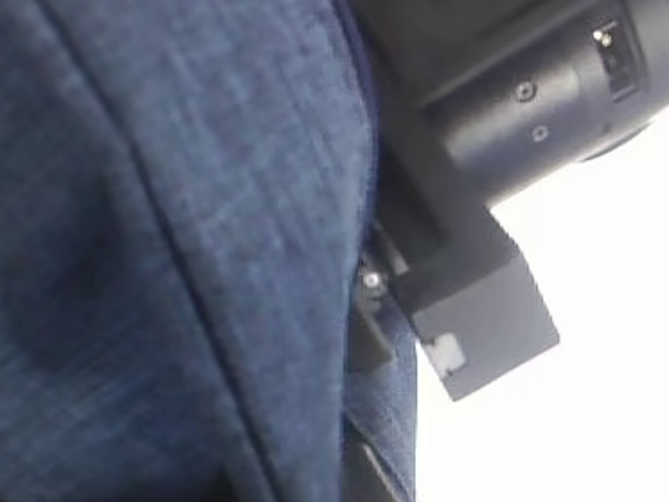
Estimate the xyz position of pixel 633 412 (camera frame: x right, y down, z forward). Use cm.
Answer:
(11.4, 6.2, 34.7)

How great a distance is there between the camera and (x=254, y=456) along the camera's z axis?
0.300 feet

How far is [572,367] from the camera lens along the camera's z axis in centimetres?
33.5

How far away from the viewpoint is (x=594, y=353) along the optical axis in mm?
337

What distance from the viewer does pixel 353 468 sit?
4.24 inches

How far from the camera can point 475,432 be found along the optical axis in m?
0.324

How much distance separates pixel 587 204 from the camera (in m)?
0.328

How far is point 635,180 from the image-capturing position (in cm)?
33.4

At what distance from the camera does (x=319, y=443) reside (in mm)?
95

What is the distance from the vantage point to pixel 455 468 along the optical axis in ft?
1.060

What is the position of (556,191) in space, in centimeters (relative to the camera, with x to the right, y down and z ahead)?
(7.9, -2.1, 32.3)
